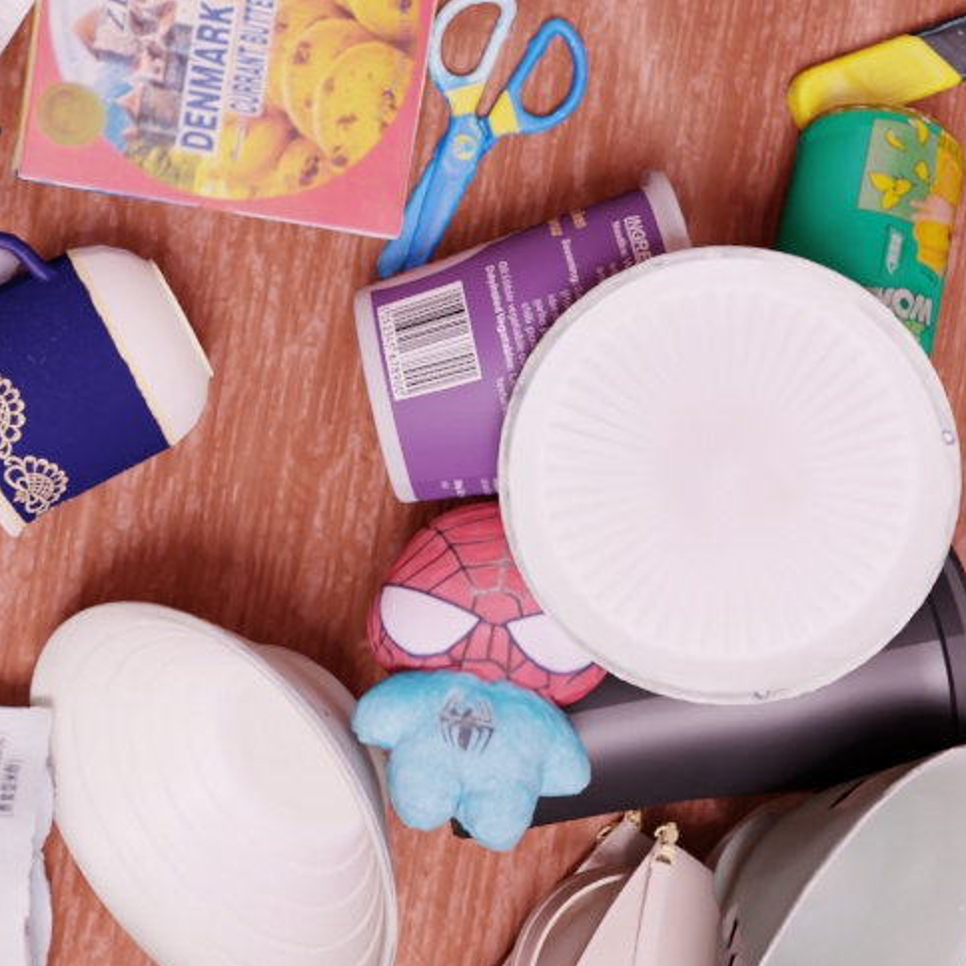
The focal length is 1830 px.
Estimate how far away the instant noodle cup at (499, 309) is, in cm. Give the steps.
Edges: (363, 375), (690, 243)
Real span ≈ 13.4 cm
Apparent span = √((690 - 363)² + (375 - 243)²) = 353 px
Distance from the camera = focal length × real span / apparent span = 1830 × 13.4 / 353 = 69.5 cm
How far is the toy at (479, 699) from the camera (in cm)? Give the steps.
Edges: (490, 502), (490, 849)
Real span ≈ 12.3 cm
Apparent span = 849 - 502 = 347 px
Distance from the camera = focal length × real span / apparent span = 1830 × 12.3 / 347 = 64.9 cm
